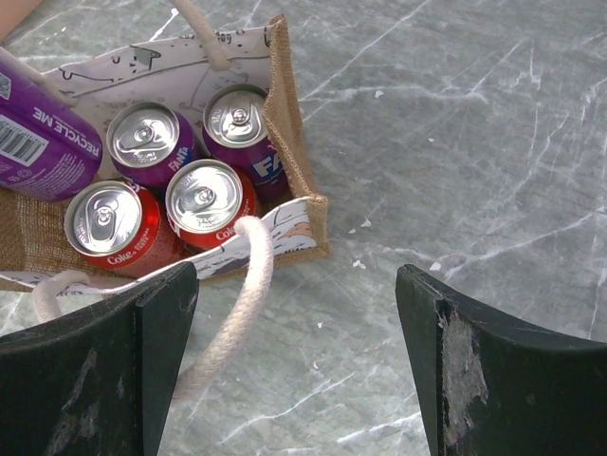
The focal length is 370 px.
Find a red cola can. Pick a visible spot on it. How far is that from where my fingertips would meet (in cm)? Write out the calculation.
Where the fingertips would meet: at (302, 267), depth ≈ 14.9 cm
Red cola can: at (117, 227), depth ≈ 25.3 cm
Ahead = object depth − fingertip depth = 25.3 − 14.9 = 10.4 cm
Right of the fingertips ≈ -12.9 cm
Down from the fingertips ≈ -1.5 cm
Distance = √(ahead² + right² + down²) = √(10.4² + (-12.9)² + (-1.5)²) = 16.6 cm
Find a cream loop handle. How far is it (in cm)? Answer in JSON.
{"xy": [196, 377], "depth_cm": 12.8}
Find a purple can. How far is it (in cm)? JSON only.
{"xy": [51, 151], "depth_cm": 22.4}
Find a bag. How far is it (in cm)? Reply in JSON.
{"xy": [136, 73], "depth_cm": 25.8}
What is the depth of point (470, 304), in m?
0.101
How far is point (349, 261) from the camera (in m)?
0.360
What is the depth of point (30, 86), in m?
0.211
